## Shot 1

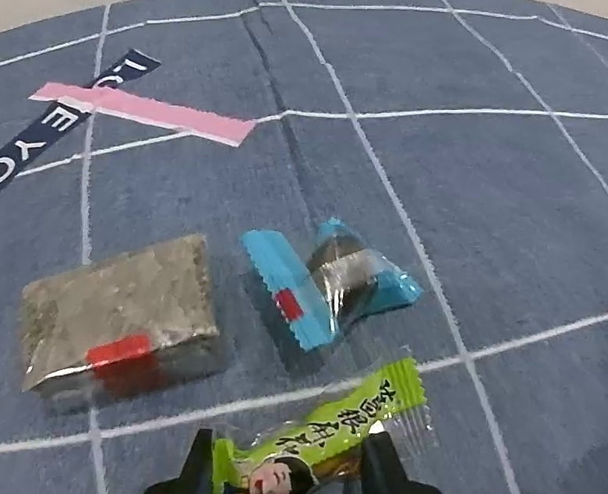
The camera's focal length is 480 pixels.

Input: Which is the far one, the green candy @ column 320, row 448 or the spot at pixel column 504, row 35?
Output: the spot at pixel column 504, row 35
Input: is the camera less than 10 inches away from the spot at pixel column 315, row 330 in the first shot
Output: yes
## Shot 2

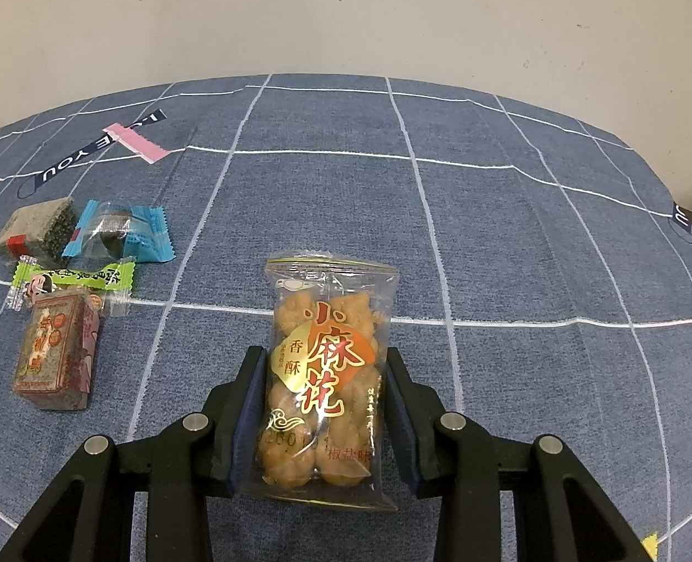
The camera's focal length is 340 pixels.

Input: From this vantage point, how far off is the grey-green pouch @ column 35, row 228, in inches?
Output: 5.1 inches
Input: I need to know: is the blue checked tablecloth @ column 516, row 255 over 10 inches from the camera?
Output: no
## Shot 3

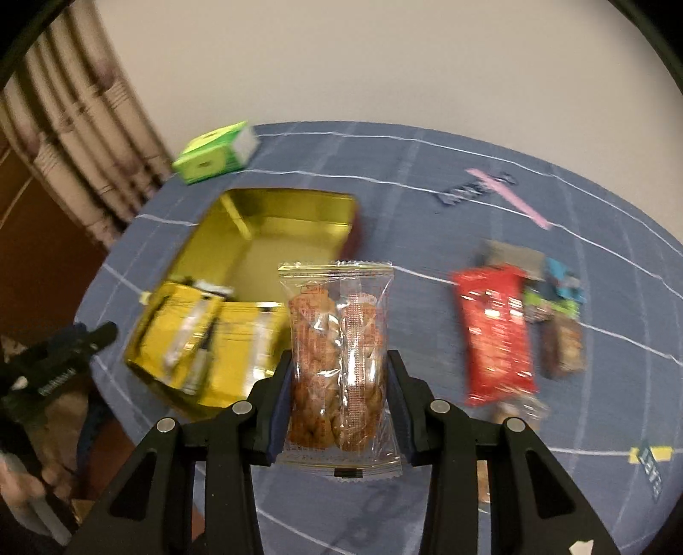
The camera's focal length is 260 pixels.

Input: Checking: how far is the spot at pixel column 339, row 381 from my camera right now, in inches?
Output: 4.0 inches
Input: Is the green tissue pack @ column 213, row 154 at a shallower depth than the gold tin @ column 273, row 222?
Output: no
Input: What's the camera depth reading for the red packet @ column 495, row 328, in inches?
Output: 7.0 inches
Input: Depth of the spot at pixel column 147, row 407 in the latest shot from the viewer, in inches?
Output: 8.1 inches
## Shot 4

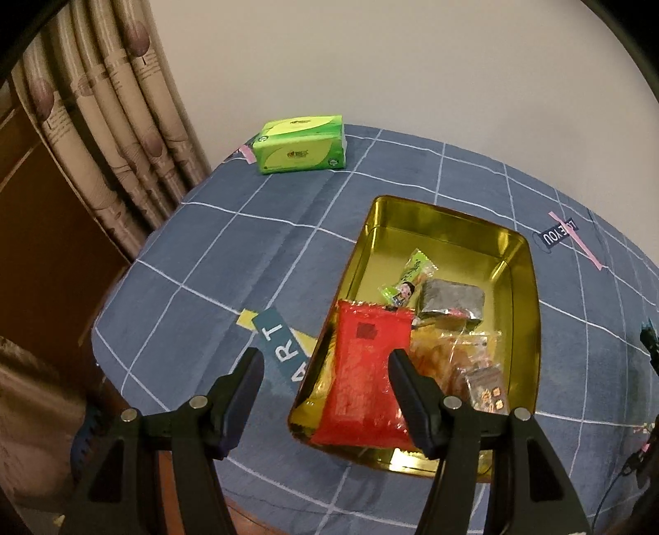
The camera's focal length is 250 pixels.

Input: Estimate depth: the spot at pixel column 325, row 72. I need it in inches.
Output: 14.6 inches
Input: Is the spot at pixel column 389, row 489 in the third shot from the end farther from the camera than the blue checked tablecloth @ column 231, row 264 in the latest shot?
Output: no
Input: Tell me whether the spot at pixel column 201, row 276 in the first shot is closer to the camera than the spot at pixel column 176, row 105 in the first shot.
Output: yes
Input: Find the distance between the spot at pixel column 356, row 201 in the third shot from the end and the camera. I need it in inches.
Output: 7.5 inches
